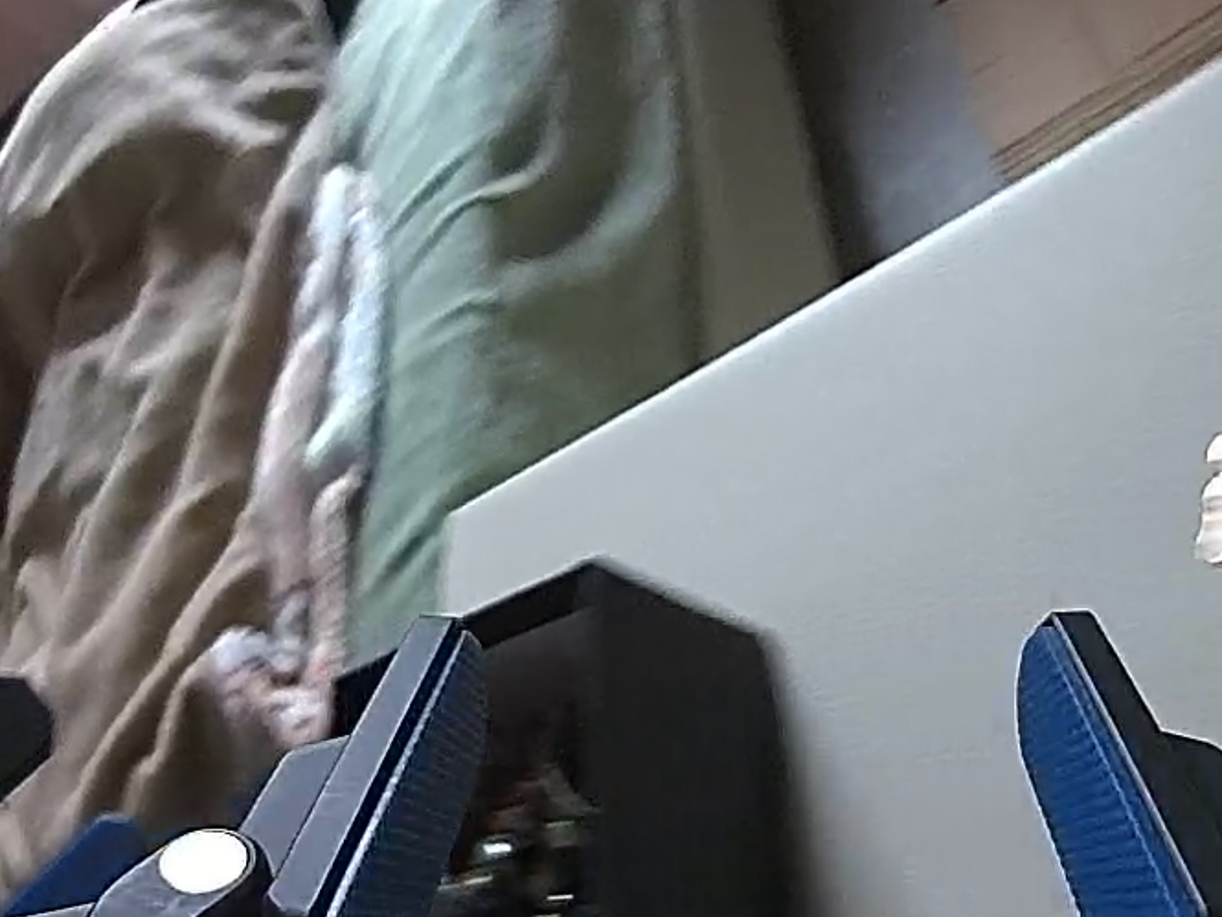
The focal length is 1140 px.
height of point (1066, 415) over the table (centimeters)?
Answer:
0.0 cm
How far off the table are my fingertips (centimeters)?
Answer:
10.1 cm
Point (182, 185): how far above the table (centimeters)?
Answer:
8.5 cm
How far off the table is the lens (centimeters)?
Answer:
19.8 cm
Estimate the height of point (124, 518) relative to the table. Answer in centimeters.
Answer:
6.3 cm
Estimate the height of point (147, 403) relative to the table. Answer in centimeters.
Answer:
6.8 cm
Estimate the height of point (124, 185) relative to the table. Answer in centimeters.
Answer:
11.2 cm
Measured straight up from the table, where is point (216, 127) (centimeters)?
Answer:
8.3 cm
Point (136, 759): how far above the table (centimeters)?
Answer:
4.9 cm
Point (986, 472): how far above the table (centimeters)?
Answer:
0.0 cm
